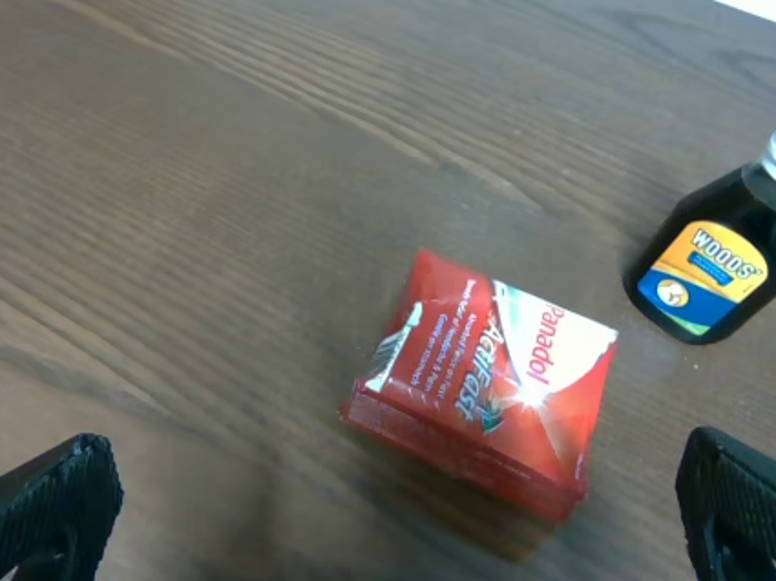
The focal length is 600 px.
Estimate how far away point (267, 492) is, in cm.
20.4
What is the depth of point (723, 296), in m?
0.244
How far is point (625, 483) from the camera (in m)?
0.226
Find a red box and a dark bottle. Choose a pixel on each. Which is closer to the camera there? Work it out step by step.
Red box: at (479, 390), depth ~ 20.3 cm
Dark bottle: at (722, 260), depth ~ 23.4 cm
Compare the depths: 20.3 < 23.4
Answer: red box
